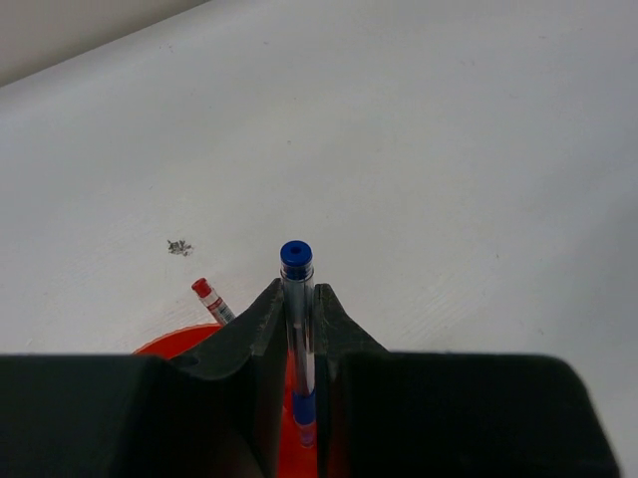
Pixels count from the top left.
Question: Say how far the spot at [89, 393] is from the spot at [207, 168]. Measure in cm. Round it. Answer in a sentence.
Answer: The estimated distance from the spot at [207, 168] to the spot at [89, 393] is 35 centimeters.

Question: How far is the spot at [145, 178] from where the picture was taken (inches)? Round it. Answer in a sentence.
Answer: The camera sees the spot at [145, 178] at a depth of 14 inches.

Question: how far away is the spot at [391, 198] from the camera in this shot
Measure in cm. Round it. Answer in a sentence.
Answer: The spot at [391, 198] has a depth from the camera of 35 centimeters.

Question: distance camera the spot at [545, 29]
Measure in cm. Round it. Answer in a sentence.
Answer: From where the picture was taken, the spot at [545, 29] is about 42 centimeters away.

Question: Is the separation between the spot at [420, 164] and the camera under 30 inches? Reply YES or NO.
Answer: YES

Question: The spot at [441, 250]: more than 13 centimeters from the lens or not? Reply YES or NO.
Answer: YES

